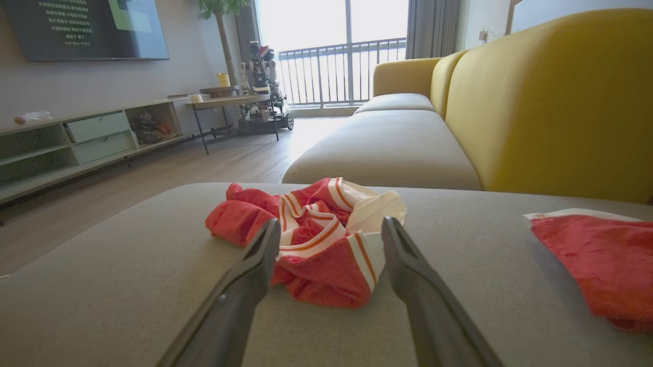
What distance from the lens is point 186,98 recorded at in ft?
8.196

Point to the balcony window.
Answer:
(316,25)

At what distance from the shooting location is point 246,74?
294.3 cm

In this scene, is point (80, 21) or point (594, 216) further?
point (80, 21)

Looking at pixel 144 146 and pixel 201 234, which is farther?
pixel 144 146

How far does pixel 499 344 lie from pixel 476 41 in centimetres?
273.6

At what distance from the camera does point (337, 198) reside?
30.0 centimetres

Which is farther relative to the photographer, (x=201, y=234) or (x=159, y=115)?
(x=159, y=115)

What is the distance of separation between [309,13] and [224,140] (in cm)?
243.7

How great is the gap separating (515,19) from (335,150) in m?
1.470

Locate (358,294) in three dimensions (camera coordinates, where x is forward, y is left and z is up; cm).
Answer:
(22.7, -2.9, -8.2)

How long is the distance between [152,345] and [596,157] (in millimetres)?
794

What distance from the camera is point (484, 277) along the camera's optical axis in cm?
26.2

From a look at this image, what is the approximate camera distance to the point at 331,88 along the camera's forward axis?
4042 millimetres

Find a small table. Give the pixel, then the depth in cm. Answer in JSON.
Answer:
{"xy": [229, 98], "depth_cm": 251.7}

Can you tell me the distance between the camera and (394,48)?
11.583 ft

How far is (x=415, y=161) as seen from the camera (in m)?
0.705

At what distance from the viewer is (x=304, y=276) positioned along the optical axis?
22.3 cm

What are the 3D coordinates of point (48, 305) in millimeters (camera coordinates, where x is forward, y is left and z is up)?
(295, 349, -127)
